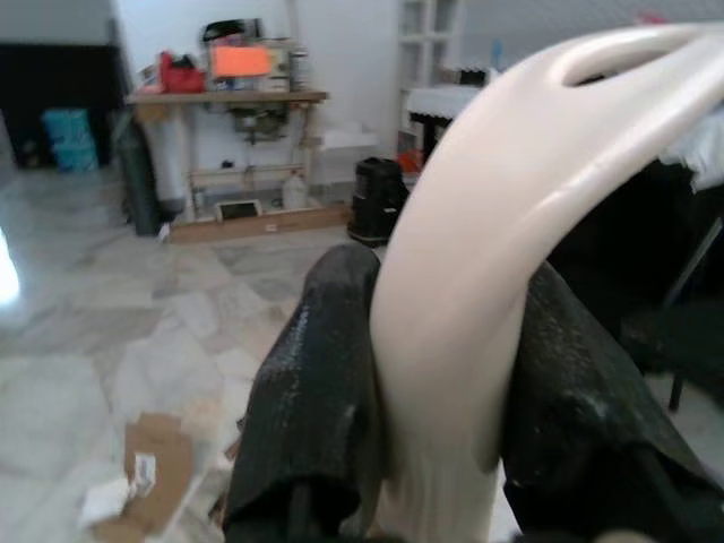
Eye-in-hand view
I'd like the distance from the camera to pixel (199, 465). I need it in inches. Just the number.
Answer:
41.1
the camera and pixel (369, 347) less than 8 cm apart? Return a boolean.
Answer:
true
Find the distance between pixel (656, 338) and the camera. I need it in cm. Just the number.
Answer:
86.9
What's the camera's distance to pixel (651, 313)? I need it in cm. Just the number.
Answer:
91.5
